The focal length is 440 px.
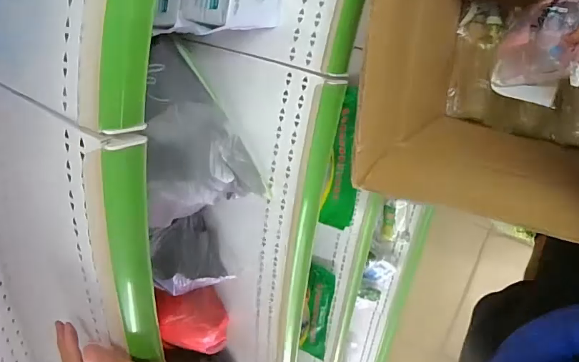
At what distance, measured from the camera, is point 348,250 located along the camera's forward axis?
100.1 centimetres

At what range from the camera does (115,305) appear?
34.5cm

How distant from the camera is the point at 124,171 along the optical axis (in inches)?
11.65

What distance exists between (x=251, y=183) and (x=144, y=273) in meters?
0.31

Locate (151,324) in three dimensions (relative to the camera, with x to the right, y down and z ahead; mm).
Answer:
(-130, 119, 366)

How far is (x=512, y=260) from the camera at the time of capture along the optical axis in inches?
50.98

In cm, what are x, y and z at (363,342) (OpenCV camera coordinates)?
(26.7, 61.4, 158.9)

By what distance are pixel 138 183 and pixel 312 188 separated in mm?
336

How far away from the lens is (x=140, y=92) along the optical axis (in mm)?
277

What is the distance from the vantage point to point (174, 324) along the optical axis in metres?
0.73

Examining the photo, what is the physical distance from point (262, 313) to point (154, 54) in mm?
452

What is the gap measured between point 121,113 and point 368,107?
273 millimetres

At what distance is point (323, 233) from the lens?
102.9cm

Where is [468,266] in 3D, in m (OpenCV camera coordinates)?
(0.643, 0.309, 1.481)

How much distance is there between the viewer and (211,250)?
0.70 m

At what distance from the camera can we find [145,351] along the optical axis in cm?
37.4
